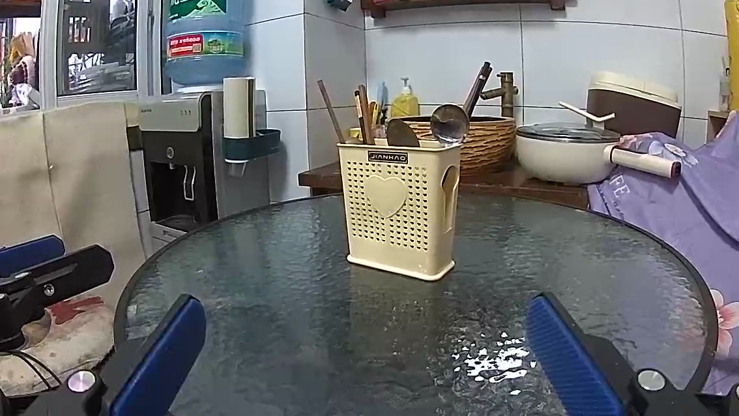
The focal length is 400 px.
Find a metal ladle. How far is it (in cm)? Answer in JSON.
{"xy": [449, 124], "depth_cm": 44.8}
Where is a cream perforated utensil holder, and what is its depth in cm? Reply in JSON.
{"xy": [398, 192], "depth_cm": 46.1}
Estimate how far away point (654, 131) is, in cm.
90.2
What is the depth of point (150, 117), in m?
1.12
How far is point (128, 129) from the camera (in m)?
1.15
